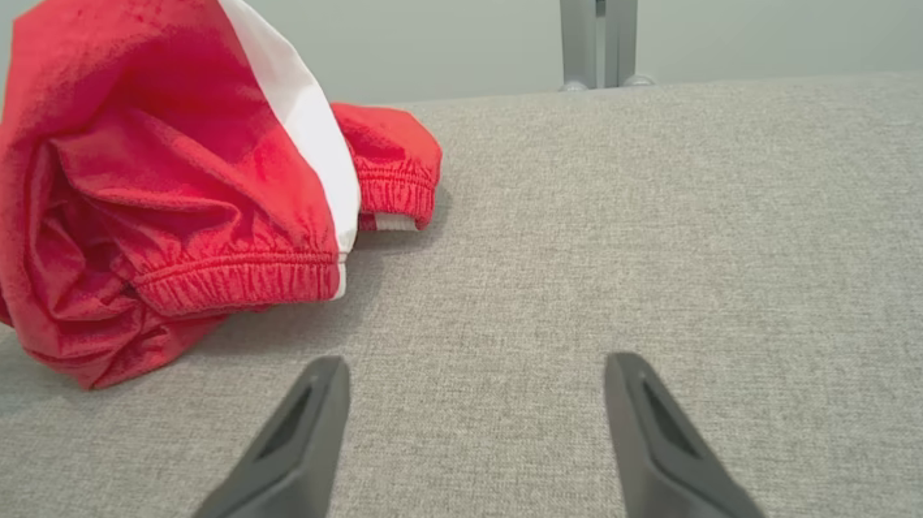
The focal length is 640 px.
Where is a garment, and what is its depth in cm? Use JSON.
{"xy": [167, 191], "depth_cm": 22.2}
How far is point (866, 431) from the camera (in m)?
0.189
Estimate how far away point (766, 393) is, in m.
0.203
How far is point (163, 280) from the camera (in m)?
0.223
